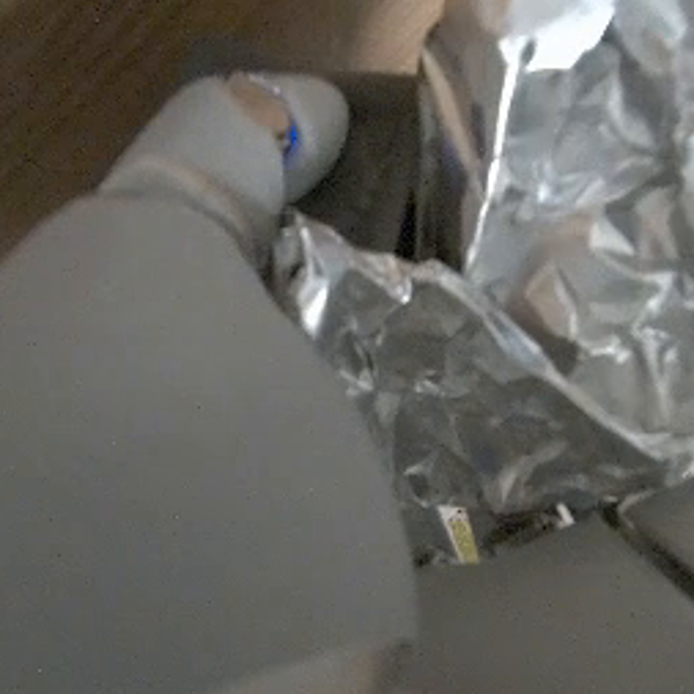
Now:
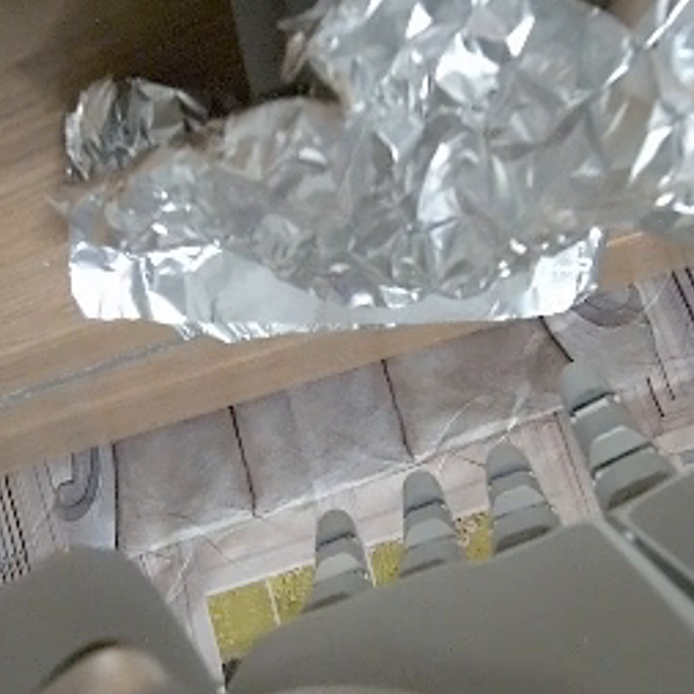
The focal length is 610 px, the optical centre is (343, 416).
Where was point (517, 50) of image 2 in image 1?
moved
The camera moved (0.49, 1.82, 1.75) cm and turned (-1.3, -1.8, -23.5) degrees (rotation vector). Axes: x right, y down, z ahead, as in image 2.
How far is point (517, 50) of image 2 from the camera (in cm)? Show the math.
Match in image 1: it moved, so can't triangulate
Estimated depth ≈ 9.0 cm
